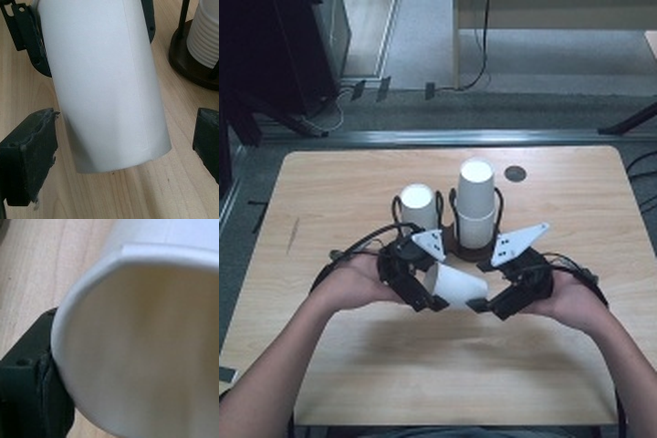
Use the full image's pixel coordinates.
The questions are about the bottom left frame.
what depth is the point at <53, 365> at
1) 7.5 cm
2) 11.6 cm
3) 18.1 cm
1
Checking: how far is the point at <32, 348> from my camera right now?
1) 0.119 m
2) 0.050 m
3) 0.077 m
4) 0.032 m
3
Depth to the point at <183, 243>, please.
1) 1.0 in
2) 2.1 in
2
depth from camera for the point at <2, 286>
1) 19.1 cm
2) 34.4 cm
1
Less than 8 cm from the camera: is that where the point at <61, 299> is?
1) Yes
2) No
2
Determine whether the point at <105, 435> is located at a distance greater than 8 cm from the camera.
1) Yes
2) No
1
